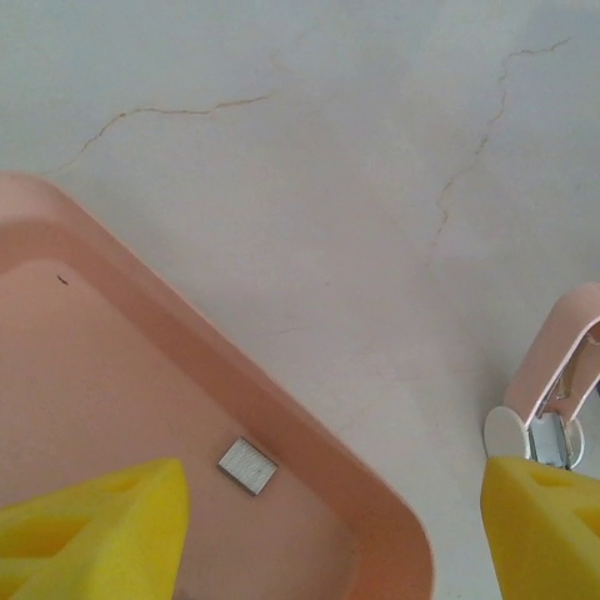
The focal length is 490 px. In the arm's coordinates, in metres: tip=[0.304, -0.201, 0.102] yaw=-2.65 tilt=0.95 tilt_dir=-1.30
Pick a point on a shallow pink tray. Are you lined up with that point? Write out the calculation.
Shallow pink tray: pixel (340, 474)
Where the gripper would land if lowered straight down: (264, 509)
Error right in the image ≈ 0.018 m
Error up in the image ≈ 0.008 m
Image right, in the arm's axes = (cos(yaw), sin(yaw)) = (cos(-2.65), sin(-2.65)) = (-0.882, -0.472)
Image up, in the arm's axes = (-sin(yaw), cos(yaw)) = (0.472, -0.882)
Move = error right × image right + error up × image up = 0.018 × (-0.882, -0.472) + 0.008 × (0.472, -0.882) = (-0.012, -0.016) m
Target = tip + move = (0.304, -0.201) + (-0.012, -0.016) = (0.292, -0.217) m
Length of the move = √((-0.012)² + (-0.016)²) = 0.02000 m
Lined up (within 0.02 m)? 0.02000 ≥ 0.02, so no
